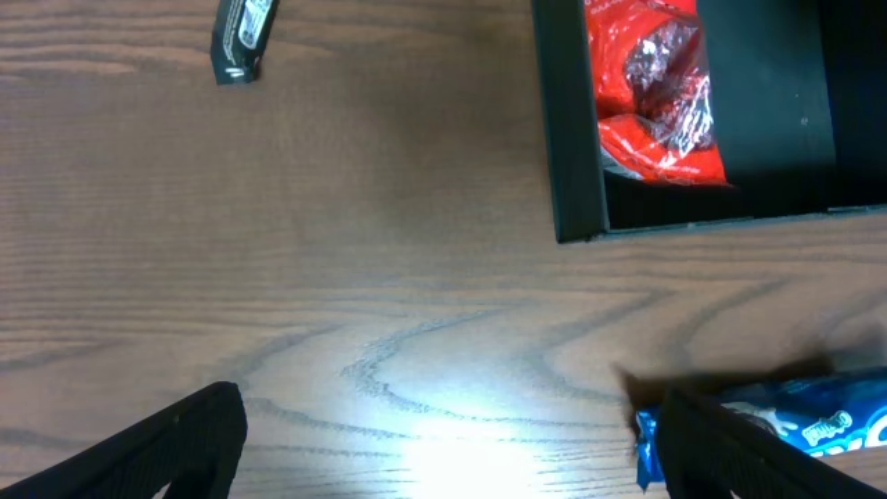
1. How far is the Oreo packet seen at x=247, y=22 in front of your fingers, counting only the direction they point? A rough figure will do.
about 244 mm
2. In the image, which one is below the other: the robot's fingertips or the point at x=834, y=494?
the point at x=834, y=494
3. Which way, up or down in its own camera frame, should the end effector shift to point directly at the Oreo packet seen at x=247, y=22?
up
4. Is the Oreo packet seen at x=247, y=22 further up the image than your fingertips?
yes
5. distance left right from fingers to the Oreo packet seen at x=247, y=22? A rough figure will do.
left 125 mm
